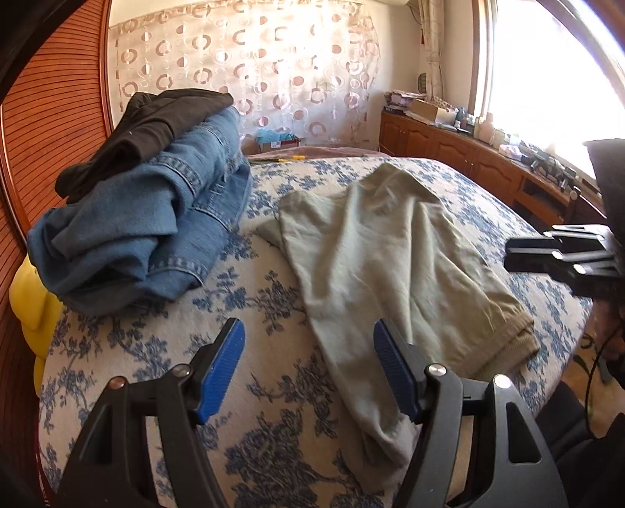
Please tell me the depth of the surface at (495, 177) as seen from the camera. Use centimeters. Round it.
Somewhere near 105 cm.
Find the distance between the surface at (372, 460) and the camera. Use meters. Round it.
0.09 m from the camera.
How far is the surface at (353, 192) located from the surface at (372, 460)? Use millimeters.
Somewhere around 252 mm.
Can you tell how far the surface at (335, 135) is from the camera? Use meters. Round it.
The surface at (335, 135) sits about 1.96 m away.
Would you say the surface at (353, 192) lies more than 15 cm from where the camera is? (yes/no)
Yes
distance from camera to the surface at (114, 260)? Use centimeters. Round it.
11 cm.
